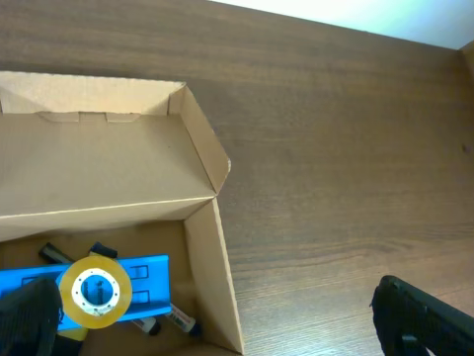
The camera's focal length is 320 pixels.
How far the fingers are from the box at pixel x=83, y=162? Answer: That's about 22.5 cm.
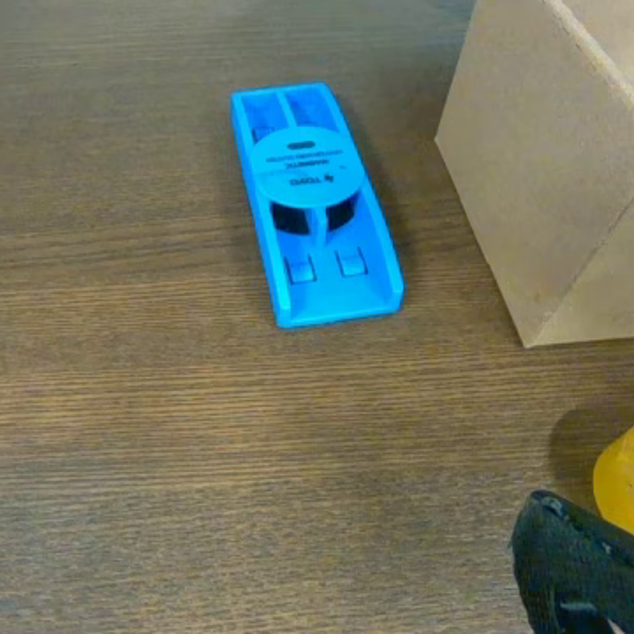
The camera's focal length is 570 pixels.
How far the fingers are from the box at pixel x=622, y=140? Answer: That's about 15.8 cm.
